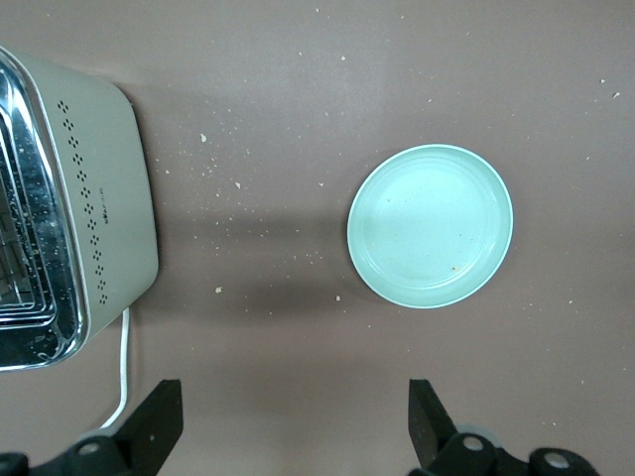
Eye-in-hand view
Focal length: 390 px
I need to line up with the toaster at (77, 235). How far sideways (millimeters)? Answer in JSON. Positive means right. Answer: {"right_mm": -177}
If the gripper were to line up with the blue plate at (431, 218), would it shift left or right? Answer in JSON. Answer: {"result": "right"}
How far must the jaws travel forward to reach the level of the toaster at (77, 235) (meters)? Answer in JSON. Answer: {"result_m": 0.134}
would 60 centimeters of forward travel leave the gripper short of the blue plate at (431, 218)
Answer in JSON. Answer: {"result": false}
